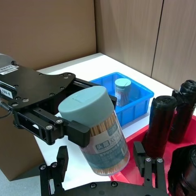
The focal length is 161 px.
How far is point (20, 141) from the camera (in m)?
0.895
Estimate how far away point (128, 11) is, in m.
0.639
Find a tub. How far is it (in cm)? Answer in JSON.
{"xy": [101, 134], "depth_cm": 14.2}
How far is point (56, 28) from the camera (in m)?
0.741
